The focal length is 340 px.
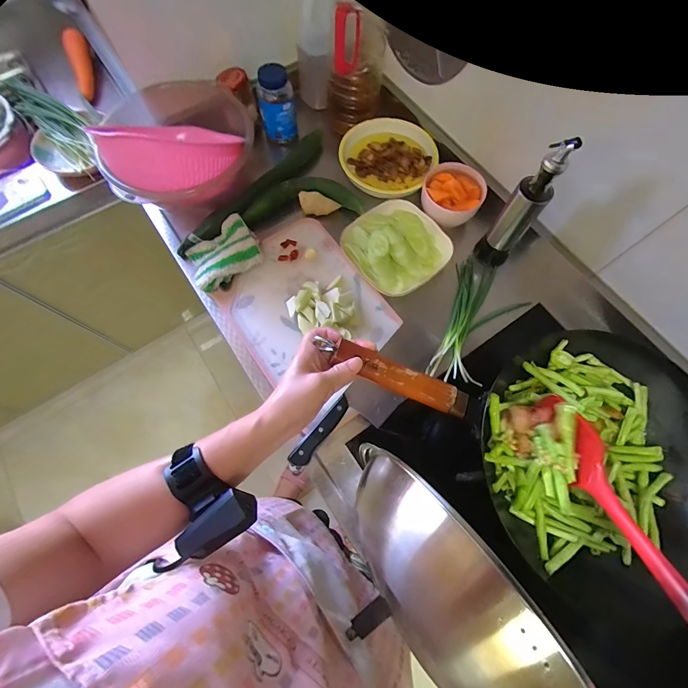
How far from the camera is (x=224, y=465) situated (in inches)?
12.26

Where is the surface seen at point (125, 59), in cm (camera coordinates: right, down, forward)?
(-38.7, -50.4, 59.9)

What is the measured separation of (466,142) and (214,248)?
0.557 m

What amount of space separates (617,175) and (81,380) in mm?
1637

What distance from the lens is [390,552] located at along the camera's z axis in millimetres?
309

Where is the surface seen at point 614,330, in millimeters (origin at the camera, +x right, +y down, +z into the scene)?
(484, -25, 604)

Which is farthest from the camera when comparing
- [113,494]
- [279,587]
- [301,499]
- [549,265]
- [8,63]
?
[301,499]

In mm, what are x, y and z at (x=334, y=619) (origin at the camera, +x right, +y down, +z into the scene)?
(-12, 337, 413)

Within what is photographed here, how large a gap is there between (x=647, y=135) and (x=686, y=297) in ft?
0.748

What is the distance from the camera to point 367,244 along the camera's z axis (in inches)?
23.90

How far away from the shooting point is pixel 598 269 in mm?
572

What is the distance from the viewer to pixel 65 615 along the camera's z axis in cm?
18.9

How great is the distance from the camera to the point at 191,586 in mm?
262

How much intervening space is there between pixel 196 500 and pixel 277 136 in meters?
0.702

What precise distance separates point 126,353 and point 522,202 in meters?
1.483

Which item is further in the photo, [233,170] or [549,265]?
[549,265]

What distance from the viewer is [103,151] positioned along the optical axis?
0.543m

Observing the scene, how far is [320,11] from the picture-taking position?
2.051ft

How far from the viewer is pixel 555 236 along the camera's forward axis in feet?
1.991

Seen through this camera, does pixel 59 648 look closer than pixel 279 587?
Yes

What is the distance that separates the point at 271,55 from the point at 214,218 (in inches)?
17.04

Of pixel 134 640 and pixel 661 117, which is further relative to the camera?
pixel 661 117

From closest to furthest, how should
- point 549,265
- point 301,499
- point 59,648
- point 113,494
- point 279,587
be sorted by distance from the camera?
point 59,648 → point 113,494 → point 279,587 → point 549,265 → point 301,499
